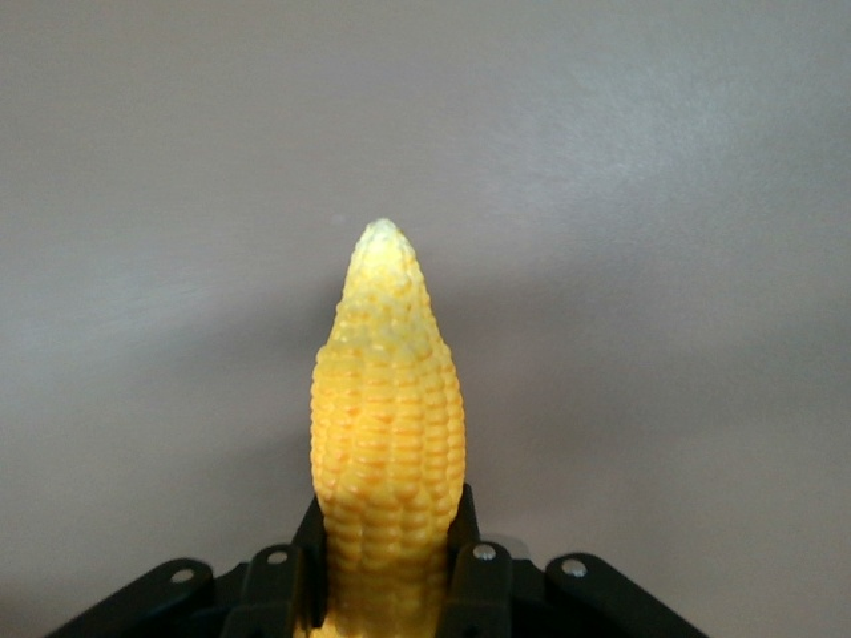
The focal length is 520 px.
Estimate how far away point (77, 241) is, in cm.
23.9
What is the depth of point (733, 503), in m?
0.222
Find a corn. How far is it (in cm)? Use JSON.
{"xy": [386, 406], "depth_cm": 12.3}
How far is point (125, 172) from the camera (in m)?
0.230
